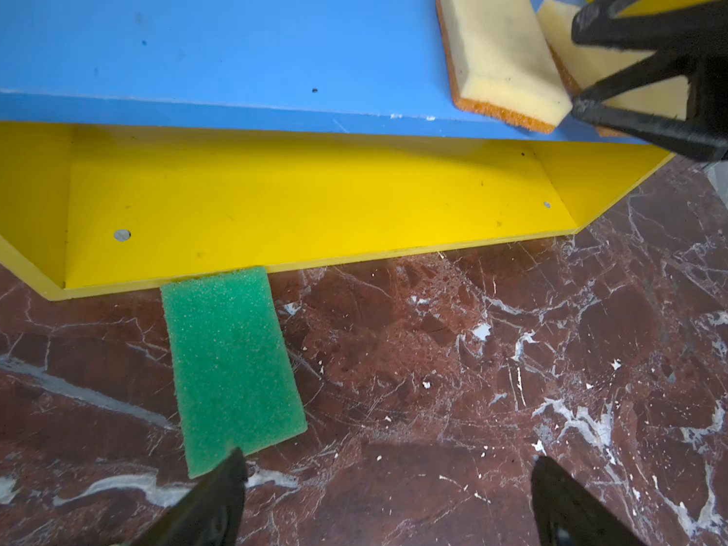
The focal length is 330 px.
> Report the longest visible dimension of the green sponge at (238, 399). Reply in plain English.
The length of the green sponge at (238, 399) is about 11 cm.
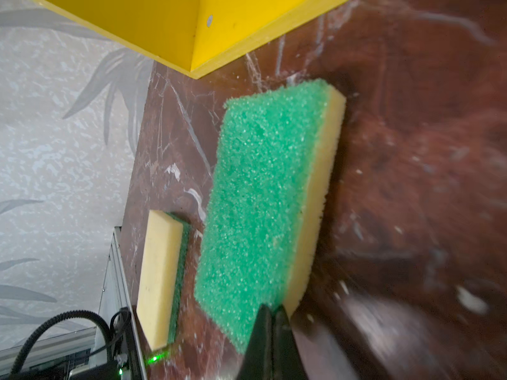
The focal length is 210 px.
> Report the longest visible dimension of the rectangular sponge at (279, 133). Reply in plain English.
The length of the rectangular sponge at (279, 133) is about 12 cm.
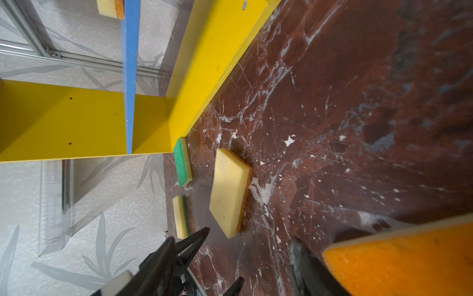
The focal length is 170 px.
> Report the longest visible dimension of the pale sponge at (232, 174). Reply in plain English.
The length of the pale sponge at (232, 174) is about 12 cm.
